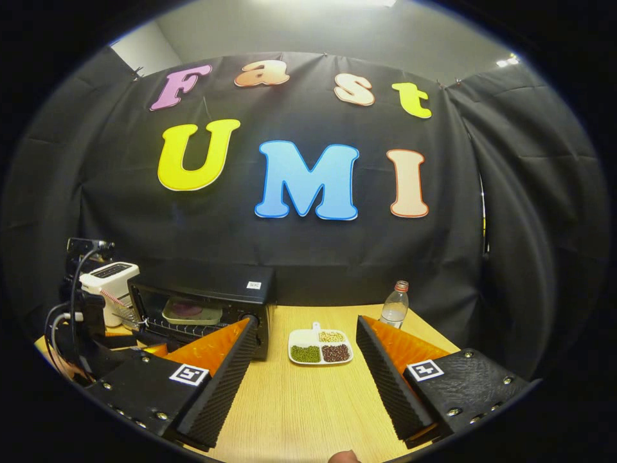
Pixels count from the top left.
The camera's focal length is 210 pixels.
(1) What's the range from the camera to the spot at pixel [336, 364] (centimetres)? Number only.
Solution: 36.9
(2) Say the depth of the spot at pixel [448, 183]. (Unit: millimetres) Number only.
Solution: 678
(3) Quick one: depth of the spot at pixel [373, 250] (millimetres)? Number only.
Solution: 664
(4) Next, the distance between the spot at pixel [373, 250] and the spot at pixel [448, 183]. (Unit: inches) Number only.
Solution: 18.2
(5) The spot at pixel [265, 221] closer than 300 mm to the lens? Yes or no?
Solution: no
